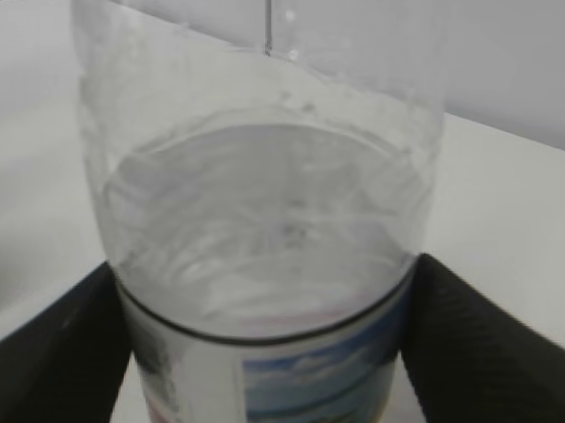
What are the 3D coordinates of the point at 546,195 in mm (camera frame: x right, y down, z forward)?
(173, -11, 337)

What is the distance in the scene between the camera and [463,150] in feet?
1.257

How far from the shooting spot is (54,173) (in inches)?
14.42

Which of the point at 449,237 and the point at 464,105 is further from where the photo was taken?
the point at 464,105

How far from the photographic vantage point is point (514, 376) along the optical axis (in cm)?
7.4

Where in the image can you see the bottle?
(258, 159)

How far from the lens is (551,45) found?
1.206 feet

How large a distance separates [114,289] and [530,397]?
7.7 cm

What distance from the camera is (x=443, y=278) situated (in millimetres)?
105

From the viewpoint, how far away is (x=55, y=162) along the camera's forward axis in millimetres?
378

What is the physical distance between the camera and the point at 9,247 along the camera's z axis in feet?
0.990

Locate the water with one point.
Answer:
(258, 231)

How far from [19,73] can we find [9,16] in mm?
235

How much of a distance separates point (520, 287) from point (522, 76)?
19.7 cm

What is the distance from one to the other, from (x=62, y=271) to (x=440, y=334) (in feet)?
0.799

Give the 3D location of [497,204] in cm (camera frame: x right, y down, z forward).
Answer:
(13.9, -0.5, 33.0)

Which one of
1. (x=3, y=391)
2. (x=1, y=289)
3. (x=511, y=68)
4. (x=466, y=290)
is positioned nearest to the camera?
(x=3, y=391)

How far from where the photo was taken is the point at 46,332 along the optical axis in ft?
0.279

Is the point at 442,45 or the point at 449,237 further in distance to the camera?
the point at 442,45
